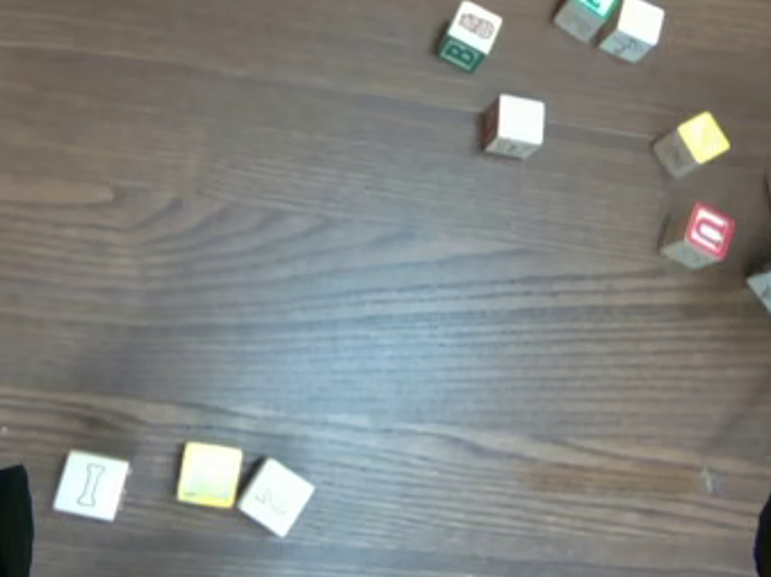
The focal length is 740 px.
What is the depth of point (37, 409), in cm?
40.5
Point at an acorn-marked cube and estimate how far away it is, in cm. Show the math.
Location: (473, 30)
Edges: (455, 65), (483, 10)
Span in pixels = sqrt((483 - 455)^2 + (65 - 10)^2) = 62 px
True span: about 4.0 cm
Depth = focal length * true span / span in pixels = 740 * 4.0 / 62 = 47.7 cm
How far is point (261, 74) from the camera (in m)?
0.48
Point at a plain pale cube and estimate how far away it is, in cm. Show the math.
Location: (277, 496)
Edges: (259, 521), (291, 473)
Span in pixels = sqrt((291 - 259)^2 + (521 - 473)^2) = 58 px
True span: about 2.9 cm
Depth = focal length * true span / span in pixels = 740 * 2.9 / 58 = 37.0 cm
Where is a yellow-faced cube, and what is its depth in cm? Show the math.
Location: (210, 461)
Edges: (204, 506), (214, 445)
Span in pixels = sqrt((214 - 204)^2 + (506 - 445)^2) = 62 px
True span: about 3.1 cm
Depth = focal length * true span / span in pixels = 740 * 3.1 / 62 = 37.0 cm
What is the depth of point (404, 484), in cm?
43.5
